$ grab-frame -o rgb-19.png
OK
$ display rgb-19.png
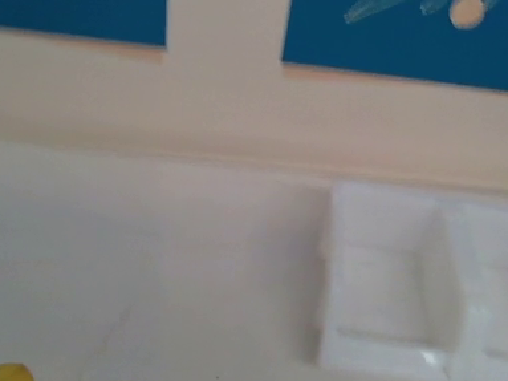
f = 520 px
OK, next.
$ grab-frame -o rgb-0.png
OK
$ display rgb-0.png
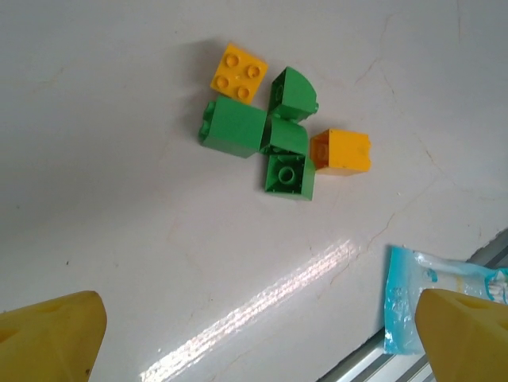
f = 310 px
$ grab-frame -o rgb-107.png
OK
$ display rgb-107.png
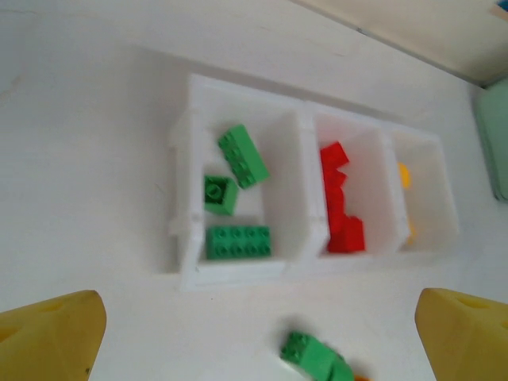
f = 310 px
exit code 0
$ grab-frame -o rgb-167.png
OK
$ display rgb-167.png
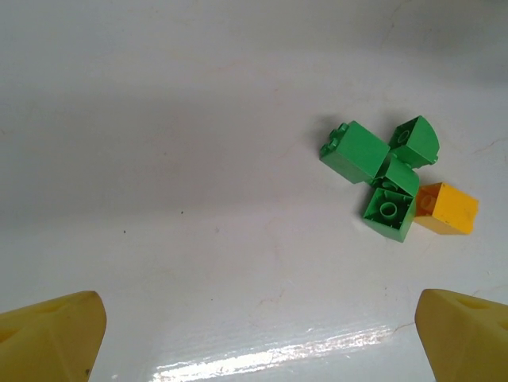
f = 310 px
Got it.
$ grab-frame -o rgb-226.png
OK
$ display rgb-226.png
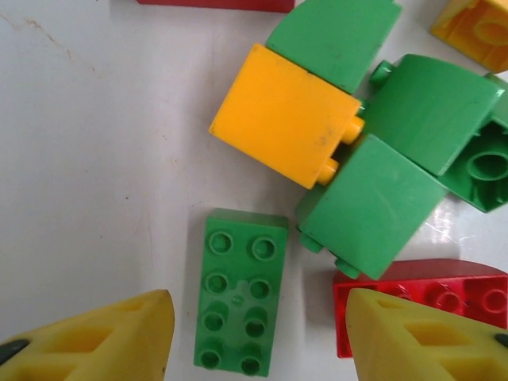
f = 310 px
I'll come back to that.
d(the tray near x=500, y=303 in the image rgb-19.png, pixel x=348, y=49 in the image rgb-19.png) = 30.9 centimetres.
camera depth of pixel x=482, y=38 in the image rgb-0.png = 36.8 centimetres.
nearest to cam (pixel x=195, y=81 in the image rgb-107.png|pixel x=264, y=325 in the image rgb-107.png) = Pixel x=195, y=81 in the image rgb-107.png.
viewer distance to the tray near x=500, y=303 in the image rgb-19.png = 50.5 centimetres.
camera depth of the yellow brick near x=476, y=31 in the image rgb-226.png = 10.3 centimetres.
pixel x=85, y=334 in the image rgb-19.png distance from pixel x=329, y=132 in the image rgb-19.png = 35.5 centimetres.
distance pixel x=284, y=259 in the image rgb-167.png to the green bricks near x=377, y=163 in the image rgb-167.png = 10.7 centimetres.
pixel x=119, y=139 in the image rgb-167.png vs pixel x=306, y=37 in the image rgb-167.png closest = Pixel x=119, y=139 in the image rgb-167.png.
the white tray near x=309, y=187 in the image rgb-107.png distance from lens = 29.5 centimetres.
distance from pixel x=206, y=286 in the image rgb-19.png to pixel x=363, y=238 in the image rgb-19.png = 17.4 centimetres.
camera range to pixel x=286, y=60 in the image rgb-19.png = 57.4 centimetres.
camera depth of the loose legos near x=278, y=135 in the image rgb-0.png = 23.6 centimetres.
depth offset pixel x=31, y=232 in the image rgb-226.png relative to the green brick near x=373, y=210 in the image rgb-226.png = 4.5 centimetres.
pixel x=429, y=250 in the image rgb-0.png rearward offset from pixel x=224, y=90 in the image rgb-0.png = 8.7 centimetres.
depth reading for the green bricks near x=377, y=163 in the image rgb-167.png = 24.7 centimetres.
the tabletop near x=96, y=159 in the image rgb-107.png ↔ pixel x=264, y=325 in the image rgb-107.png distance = 23.1 centimetres.
